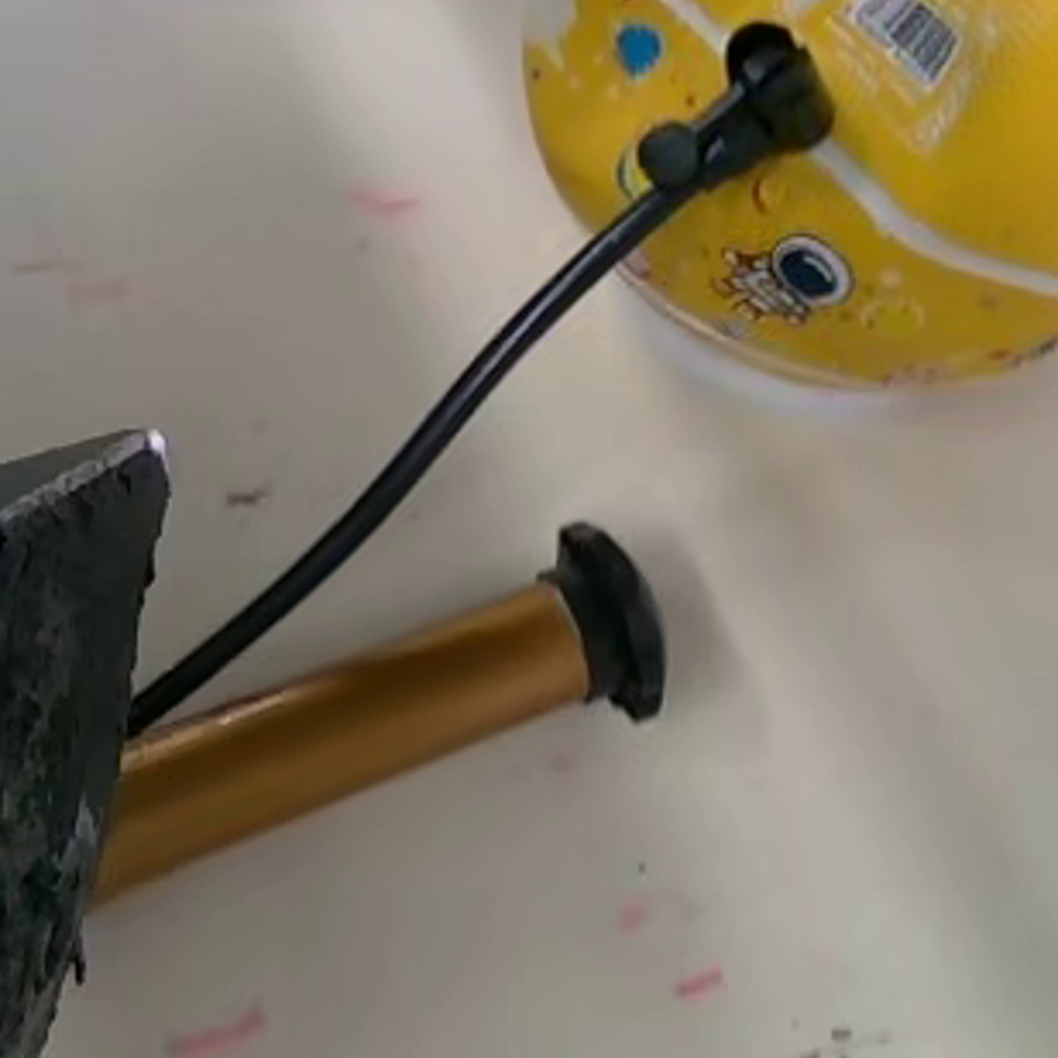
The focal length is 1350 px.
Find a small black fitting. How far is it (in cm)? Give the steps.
Location: (595, 582)
Edge pixels: (575, 523), (645, 717)
Span in the image = sqrt((645 - 575)**2 + (717 - 523)**2) = 206 px
Actual span ~ 4.5 cm
Distance = focal length * actual span / span in the image = 1350 * 4.5 / 206 = 29.5 cm
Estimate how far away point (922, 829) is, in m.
0.295
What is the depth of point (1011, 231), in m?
0.264
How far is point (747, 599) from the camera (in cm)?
32.4
